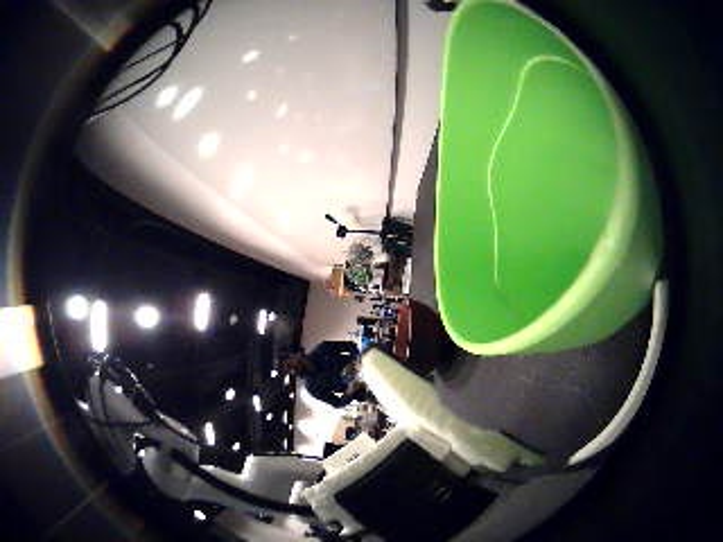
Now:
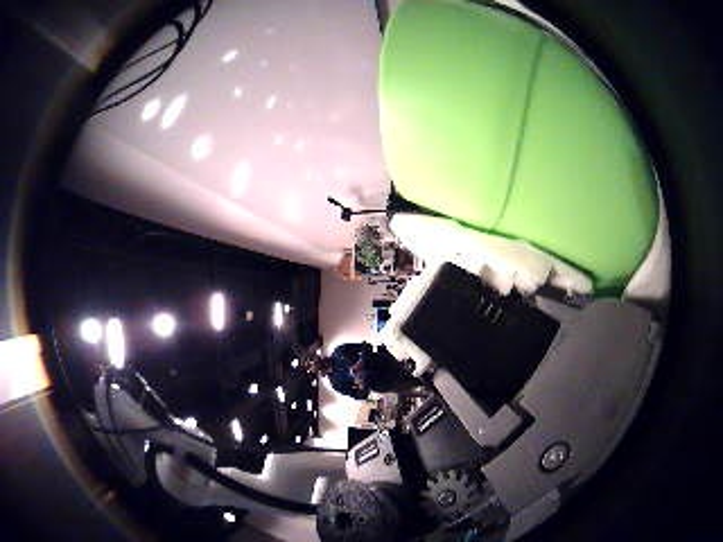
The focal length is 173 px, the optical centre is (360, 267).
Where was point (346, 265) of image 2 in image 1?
[336, 280]
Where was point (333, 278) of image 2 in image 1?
[321, 292]
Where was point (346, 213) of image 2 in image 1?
[342, 230]
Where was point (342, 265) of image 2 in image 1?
[331, 280]
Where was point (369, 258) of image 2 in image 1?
[358, 276]
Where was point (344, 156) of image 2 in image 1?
[346, 178]
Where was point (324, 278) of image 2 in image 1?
[311, 292]
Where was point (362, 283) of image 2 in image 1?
[349, 299]
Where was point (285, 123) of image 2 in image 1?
[295, 139]
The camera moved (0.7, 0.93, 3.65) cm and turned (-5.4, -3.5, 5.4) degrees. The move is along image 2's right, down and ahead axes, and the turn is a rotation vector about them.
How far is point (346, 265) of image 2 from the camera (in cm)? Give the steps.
Match in image 1: (336, 280)
Lens distortion: small
With the camera's turn undone = (336, 280) rotated by (5.4, 3.5, -5.4) degrees = (347, 265)
Shift in x = 347 - 346 = 1 px, too small to triangulate
Estimated depth ≈ 276.6 cm
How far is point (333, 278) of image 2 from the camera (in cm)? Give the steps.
Match in image 1: (321, 292)
Lens distortion: small
With the camera's turn undone = (321, 292) rotated by (5.4, 3.5, -5.4) degrees = (334, 278)
Shift in x = 334 - 333 = 1 px, too small to triangulate
Estimated depth ≈ 701.6 cm
